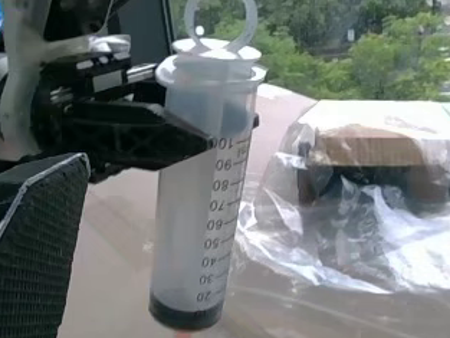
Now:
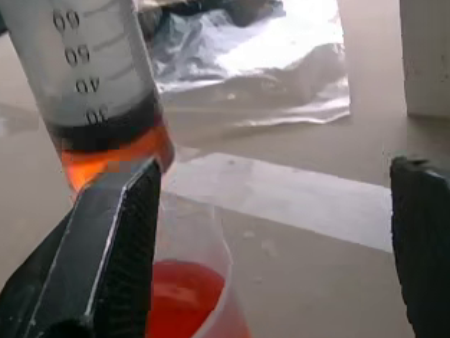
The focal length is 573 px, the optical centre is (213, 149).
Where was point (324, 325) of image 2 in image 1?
out of view
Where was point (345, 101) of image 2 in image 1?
out of view
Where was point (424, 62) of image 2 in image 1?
out of view
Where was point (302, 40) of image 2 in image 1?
out of view
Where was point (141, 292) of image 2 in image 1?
on the gripper
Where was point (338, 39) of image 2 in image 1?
out of view
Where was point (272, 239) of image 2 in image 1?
out of view
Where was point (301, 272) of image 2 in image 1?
out of view
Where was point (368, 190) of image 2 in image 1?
out of view
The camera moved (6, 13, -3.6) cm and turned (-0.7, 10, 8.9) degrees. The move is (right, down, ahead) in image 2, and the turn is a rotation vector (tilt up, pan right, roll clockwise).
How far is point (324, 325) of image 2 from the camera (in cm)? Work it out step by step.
Same point in image 1: out of view, so can't triangulate
Depth by eye ≈ 28.1 cm
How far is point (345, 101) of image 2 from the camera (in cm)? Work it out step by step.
Same point in image 1: out of view, so can't triangulate
Depth by eye ≈ 44.7 cm
